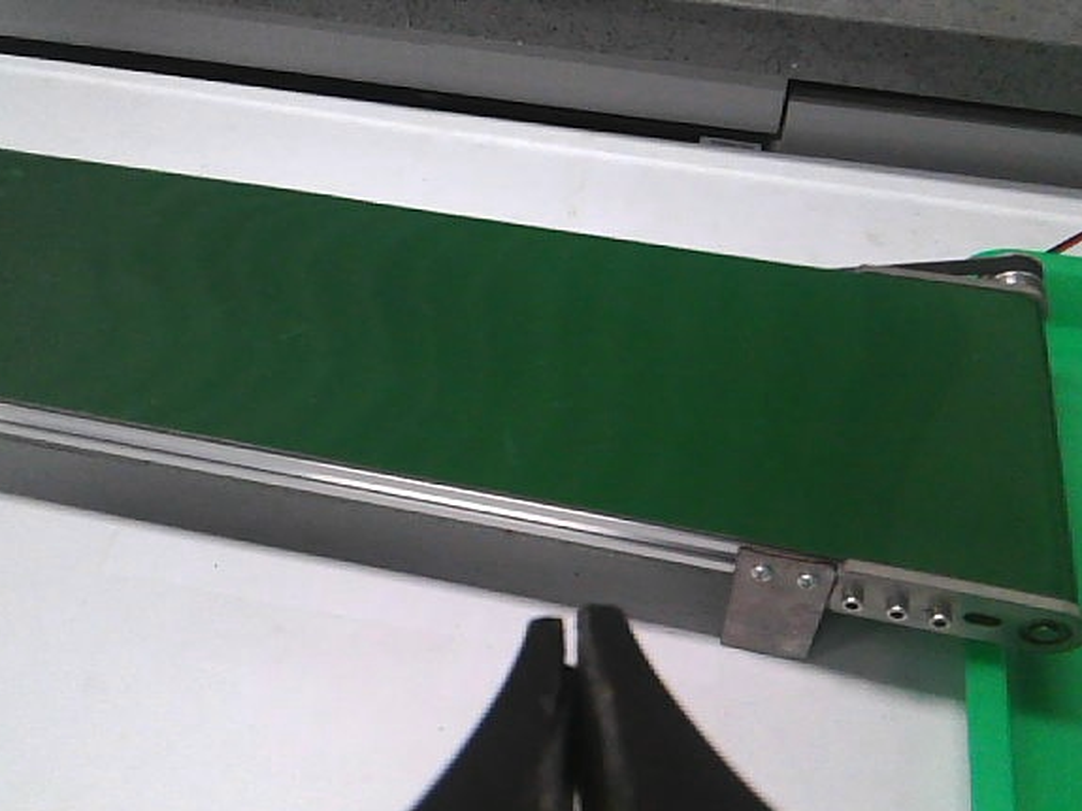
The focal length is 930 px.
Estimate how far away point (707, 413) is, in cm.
35.1
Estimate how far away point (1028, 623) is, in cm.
30.2
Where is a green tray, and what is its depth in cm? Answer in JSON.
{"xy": [1073, 734], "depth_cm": 34.1}
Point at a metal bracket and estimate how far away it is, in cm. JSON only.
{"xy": [781, 589], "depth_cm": 32.4}
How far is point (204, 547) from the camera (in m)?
0.39
